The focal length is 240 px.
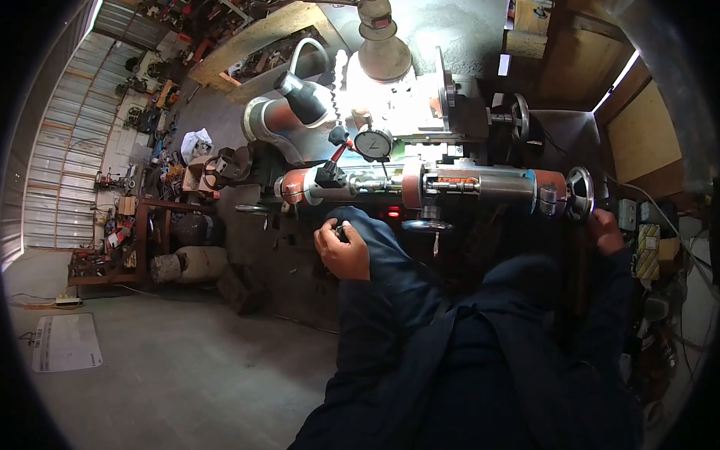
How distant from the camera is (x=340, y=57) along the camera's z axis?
1.074 feet

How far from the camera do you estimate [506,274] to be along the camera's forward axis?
499mm

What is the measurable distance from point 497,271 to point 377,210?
418mm

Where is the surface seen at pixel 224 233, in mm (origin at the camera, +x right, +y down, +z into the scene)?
(-1042, 57, 1626)

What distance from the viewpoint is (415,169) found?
0.389 metres

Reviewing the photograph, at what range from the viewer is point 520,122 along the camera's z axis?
1.358ft

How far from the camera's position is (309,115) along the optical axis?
0.393 metres

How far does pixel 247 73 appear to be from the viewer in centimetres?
174.4

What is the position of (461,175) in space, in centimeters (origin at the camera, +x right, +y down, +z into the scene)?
(19.2, -9.6, 41.7)

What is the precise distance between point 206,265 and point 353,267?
4.839 feet

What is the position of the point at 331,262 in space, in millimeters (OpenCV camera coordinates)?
(-56, 73, 465)

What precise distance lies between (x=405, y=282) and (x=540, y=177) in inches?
13.28

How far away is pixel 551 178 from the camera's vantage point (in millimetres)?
291

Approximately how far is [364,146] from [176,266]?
158.0 centimetres

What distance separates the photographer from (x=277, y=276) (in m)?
1.388

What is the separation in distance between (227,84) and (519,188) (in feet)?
3.424

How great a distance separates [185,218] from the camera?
4.767 ft
